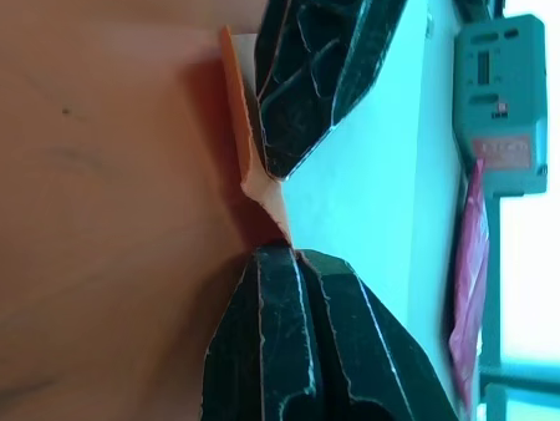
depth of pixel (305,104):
9.8 centimeters.
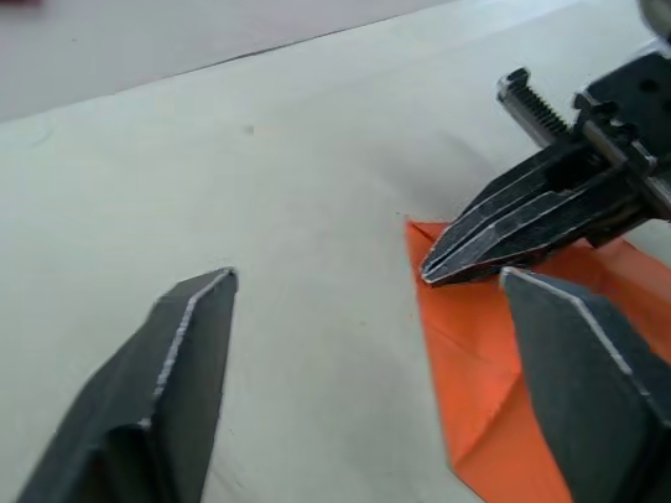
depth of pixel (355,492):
13.7 centimeters.
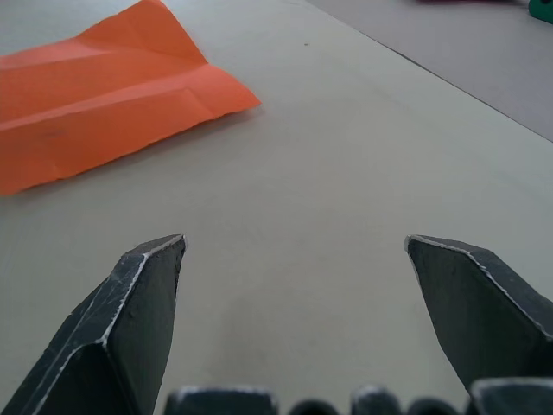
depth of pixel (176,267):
9.7 centimeters.
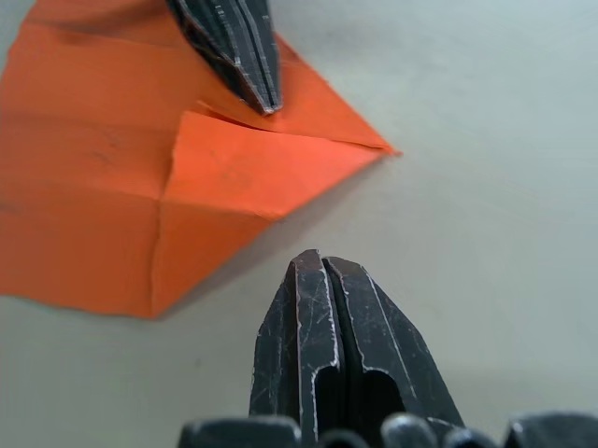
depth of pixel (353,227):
12.4 centimeters.
